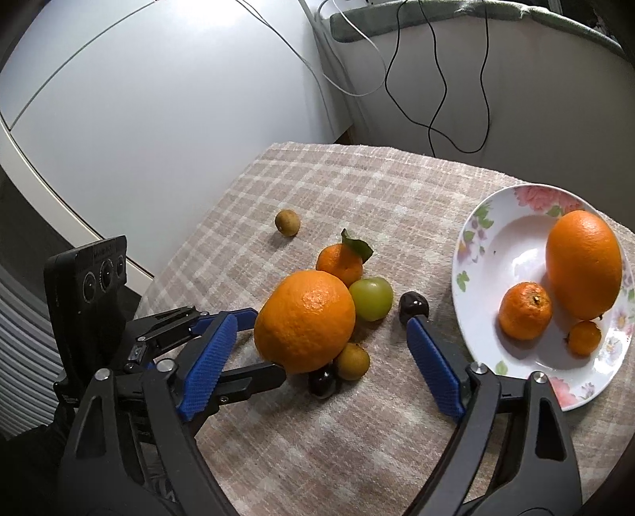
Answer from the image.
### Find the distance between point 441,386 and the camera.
Roughly 7.0 centimetres.

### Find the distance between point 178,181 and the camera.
Roughly 34.9 centimetres.

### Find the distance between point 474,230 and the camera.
Roughly 15.4 centimetres.

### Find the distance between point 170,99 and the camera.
Roughly 28.3 centimetres.

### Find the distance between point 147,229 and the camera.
Roughly 33.3 centimetres.

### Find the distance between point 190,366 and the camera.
Roughly 6.9 centimetres.

